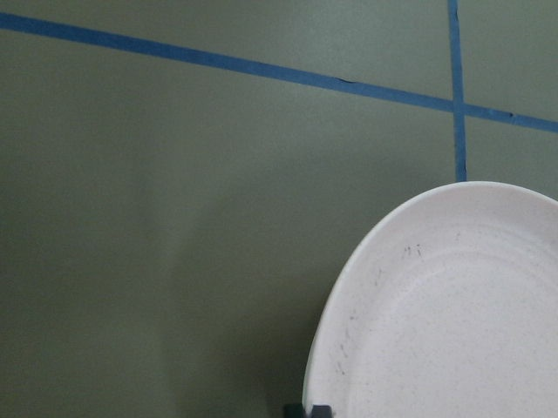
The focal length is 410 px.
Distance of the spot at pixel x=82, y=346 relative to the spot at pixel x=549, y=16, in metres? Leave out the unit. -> 0.454
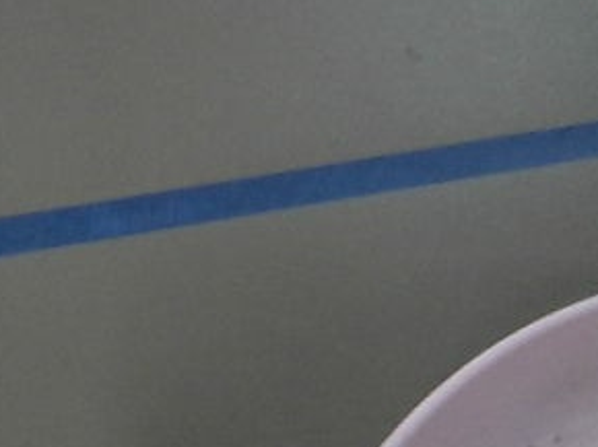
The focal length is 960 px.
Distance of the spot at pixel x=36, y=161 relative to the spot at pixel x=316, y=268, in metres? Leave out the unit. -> 0.073
